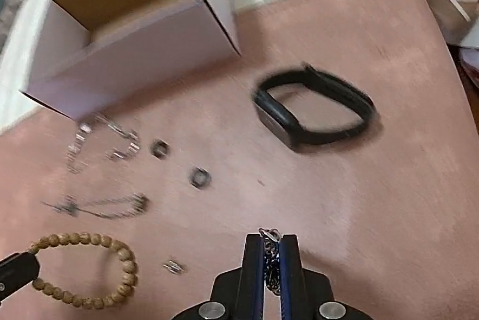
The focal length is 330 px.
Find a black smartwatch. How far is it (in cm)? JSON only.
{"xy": [328, 84], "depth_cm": 21.2}
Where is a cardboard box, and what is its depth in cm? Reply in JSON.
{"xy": [151, 19], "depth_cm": 19.9}
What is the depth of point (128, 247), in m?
0.233
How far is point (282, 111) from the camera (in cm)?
19.6
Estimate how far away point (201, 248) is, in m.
0.218
